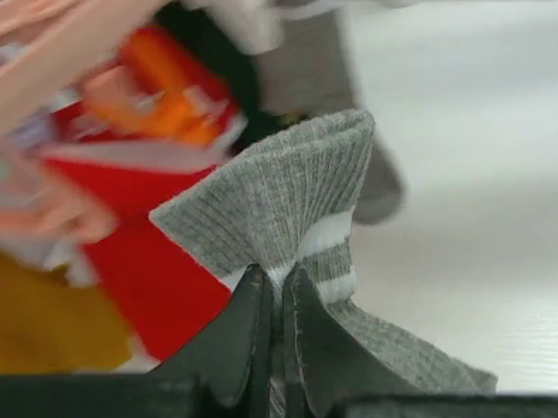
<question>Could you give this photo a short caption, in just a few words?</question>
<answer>Gripper pinching striped grey fabric</answer>
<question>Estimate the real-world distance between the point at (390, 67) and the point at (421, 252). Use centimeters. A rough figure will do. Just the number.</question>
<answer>24</answer>
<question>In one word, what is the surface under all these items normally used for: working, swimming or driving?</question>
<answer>Working</answer>
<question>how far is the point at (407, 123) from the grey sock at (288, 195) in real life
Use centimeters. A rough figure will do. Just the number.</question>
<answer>46</answer>
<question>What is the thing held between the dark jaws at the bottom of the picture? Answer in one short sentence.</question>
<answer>It looks like a grey sock with a white stripe.</answer>
